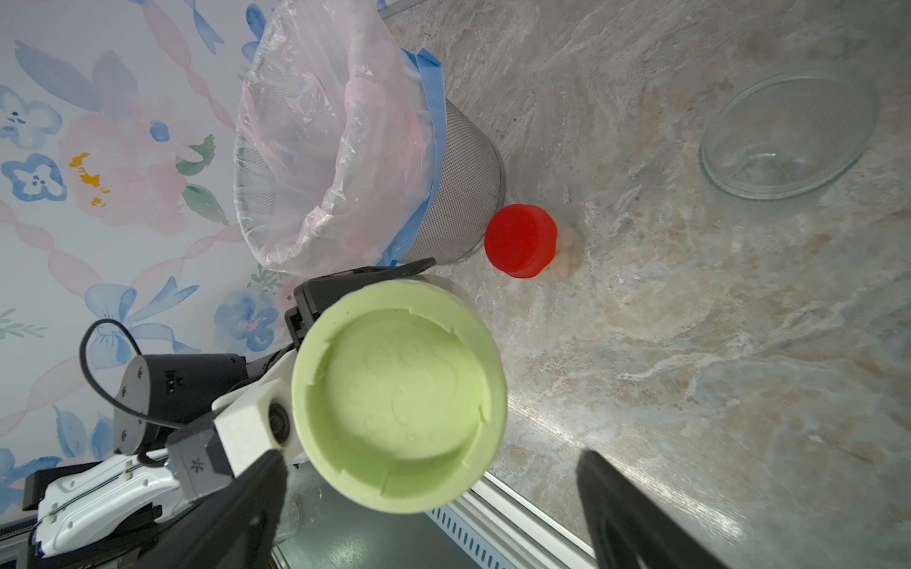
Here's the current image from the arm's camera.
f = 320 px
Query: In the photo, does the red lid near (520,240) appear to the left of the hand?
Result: No
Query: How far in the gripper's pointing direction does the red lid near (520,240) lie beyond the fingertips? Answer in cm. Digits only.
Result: 24.1
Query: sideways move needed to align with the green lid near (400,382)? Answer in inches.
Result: left by 0.5
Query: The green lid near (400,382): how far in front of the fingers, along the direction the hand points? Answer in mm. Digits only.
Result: 27
